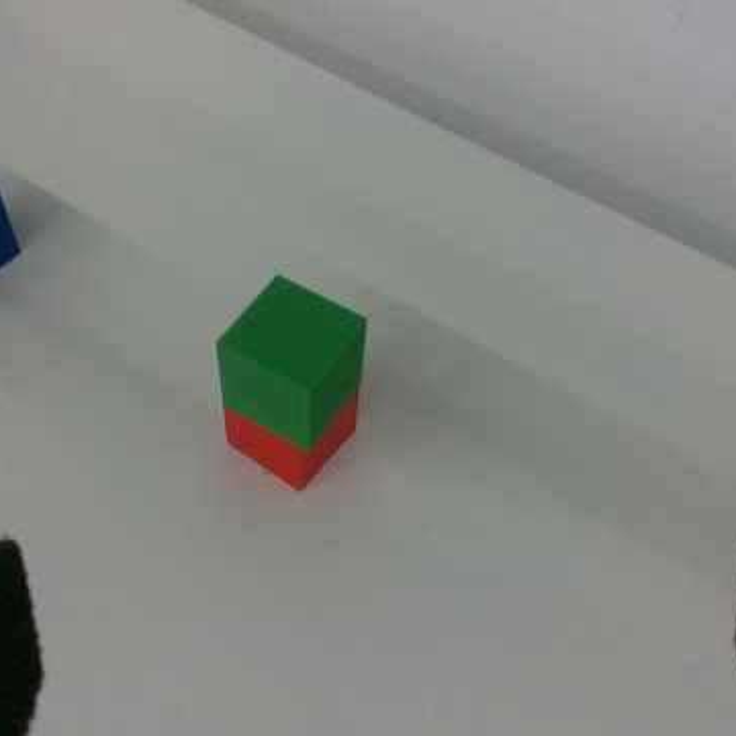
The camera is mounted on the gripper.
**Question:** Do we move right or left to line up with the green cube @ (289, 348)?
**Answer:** left

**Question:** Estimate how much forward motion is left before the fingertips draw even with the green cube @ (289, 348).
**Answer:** roughly 30 cm

